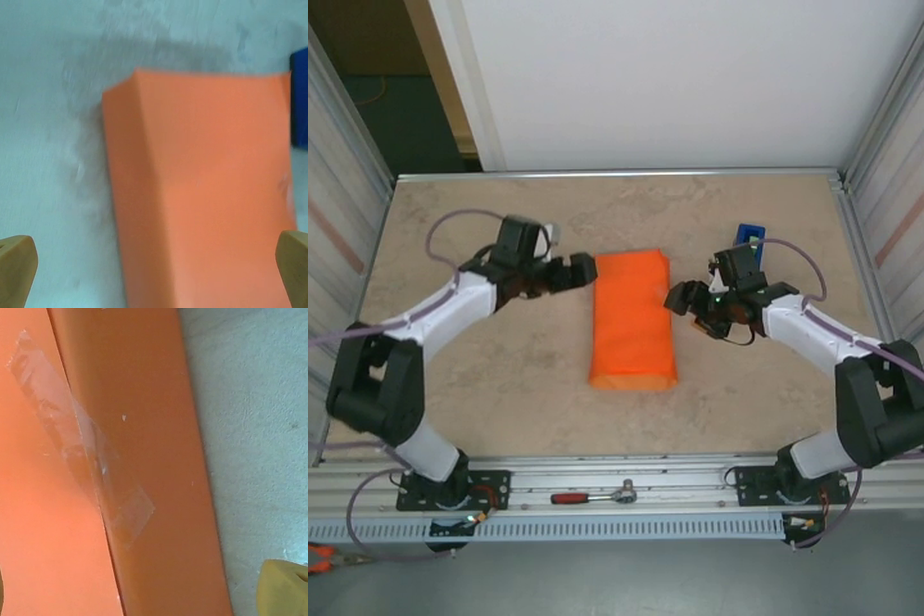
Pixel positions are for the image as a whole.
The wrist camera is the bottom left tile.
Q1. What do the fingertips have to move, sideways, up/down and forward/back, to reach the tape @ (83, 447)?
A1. left: 1.5 centimetres, then up: 2.0 centimetres, then forward: 3.3 centimetres

